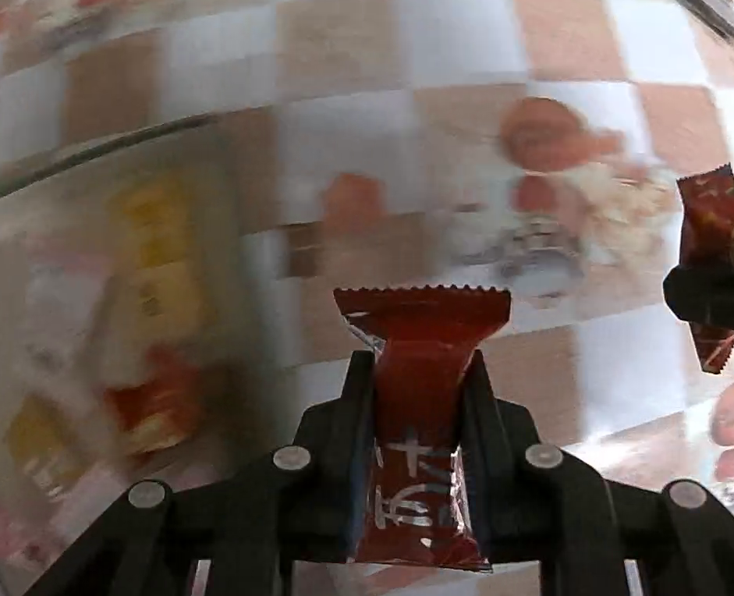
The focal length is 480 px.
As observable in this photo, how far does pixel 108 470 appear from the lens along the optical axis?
198mm

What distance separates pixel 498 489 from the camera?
0.08 meters

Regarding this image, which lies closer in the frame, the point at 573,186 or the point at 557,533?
the point at 557,533

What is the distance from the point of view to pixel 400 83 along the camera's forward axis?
209 mm

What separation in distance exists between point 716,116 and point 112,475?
368 mm

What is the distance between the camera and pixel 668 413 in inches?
7.87

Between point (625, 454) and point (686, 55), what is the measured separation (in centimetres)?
22.3

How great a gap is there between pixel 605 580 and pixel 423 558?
0.190 feet

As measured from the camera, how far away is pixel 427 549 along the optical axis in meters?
0.10

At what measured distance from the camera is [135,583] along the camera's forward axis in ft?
0.18

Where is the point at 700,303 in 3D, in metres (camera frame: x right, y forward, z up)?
(0.090, 0.109, -0.004)

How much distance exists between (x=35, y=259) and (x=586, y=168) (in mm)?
276

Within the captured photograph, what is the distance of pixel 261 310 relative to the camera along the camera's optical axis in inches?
8.06

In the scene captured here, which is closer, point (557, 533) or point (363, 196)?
point (557, 533)

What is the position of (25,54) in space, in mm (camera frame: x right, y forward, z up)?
(-219, 215, 140)

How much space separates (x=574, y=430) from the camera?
201mm

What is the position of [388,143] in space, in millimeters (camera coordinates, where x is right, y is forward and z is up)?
(9, 208, 69)

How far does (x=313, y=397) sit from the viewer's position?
203mm

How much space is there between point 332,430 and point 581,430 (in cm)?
15.3

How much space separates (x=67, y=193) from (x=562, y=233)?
0.24 metres

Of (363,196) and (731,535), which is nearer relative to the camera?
(731,535)
